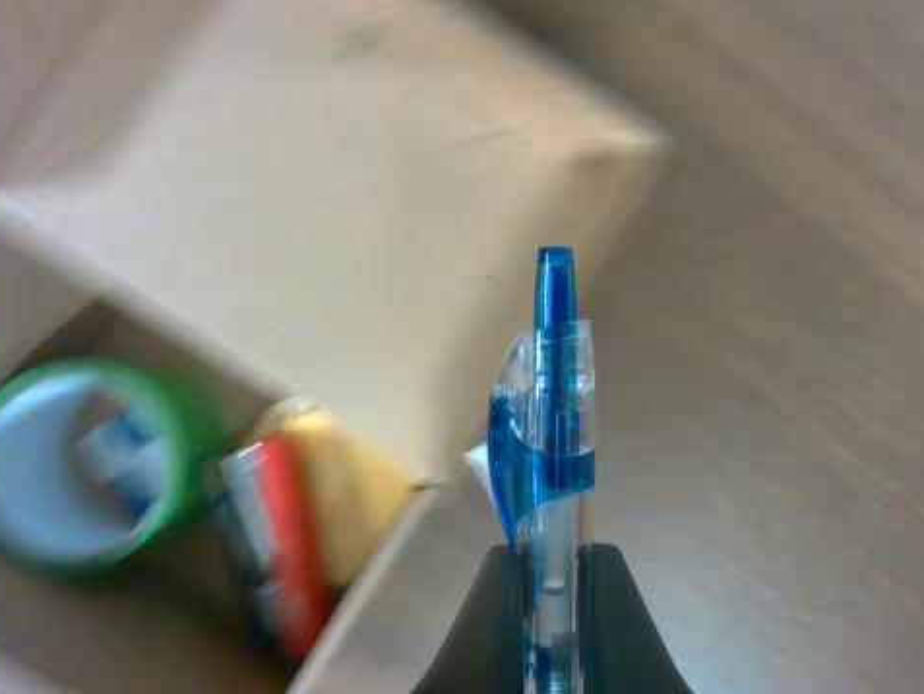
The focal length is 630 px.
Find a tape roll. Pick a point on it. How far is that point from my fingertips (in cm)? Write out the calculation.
Where the fingertips would meet: at (556, 574), depth: about 9.5 cm
Tape roll: at (57, 516), depth: about 29.3 cm
Forward = object depth - fingertip depth = 29.3 - 9.5 = 19.8 cm
Right of the fingertips: about -23.6 cm
Down from the fingertips: about 4.7 cm
Straight-line distance = sqrt(forward^2 + right^2 + down^2) = sqrt(19.8^2 + (-23.6)^2 + 4.7^2) = 31.2 cm
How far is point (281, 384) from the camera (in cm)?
22.6
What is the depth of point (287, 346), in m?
0.227
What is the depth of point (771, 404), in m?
0.337
